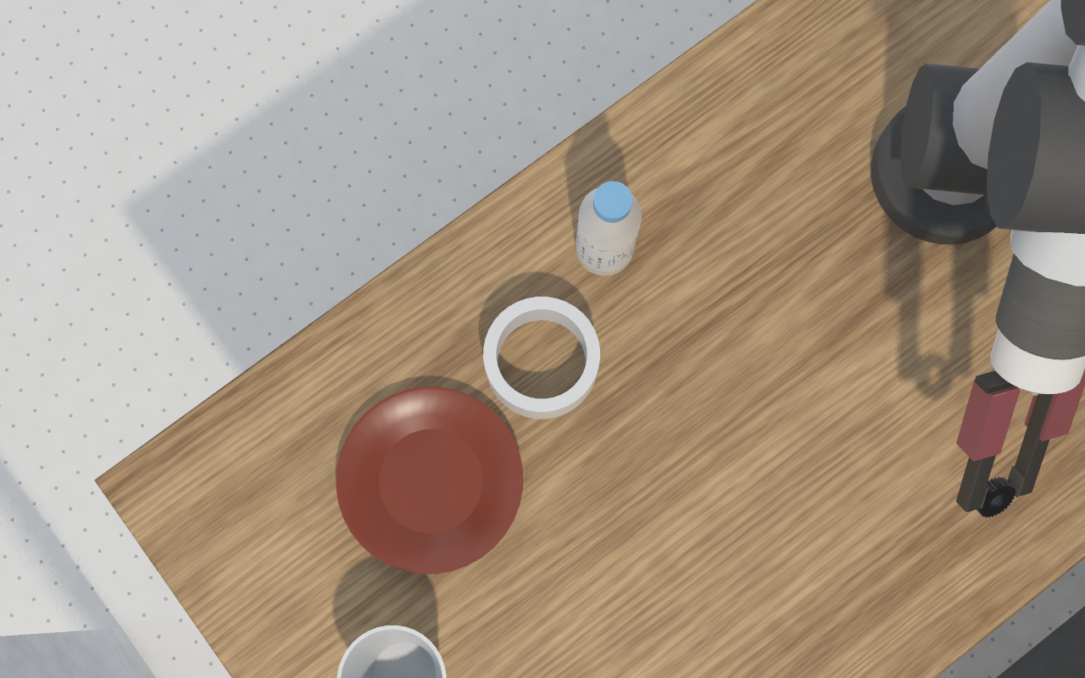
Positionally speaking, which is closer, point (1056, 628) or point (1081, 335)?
point (1081, 335)

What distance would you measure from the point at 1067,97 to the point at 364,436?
0.638 m

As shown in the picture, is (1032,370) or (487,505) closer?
(1032,370)

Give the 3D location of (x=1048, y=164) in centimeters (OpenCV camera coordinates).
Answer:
(28.8, -9.9, 80.4)

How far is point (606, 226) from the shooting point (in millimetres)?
1116

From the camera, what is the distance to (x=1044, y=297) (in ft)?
2.890

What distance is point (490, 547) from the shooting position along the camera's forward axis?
1.178 m

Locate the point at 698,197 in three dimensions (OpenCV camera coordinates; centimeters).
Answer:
(13.8, -12.5, 125.3)

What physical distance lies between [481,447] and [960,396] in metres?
0.416

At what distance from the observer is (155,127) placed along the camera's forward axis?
6.881 feet

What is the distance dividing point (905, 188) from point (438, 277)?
41.2 cm

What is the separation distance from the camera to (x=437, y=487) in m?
1.203

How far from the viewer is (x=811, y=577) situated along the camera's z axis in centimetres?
119.3

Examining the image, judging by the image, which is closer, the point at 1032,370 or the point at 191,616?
the point at 1032,370

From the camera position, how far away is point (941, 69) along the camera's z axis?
1.122m

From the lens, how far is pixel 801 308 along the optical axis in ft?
4.052

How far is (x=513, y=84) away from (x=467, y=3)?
0.146m
